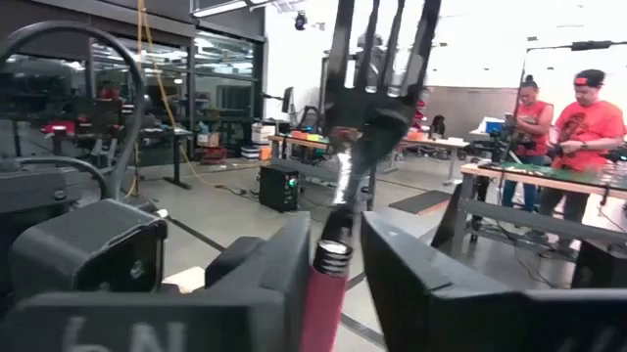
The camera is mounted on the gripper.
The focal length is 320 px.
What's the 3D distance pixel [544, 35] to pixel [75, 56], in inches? About 246.9in.
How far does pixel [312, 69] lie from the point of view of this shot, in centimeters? About 565.0cm.
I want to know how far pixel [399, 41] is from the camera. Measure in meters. About 0.098m.
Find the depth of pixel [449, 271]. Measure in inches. About 2.7in.
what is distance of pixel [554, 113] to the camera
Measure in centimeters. About 287.5cm.
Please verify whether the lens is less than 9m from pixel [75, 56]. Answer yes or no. Yes.
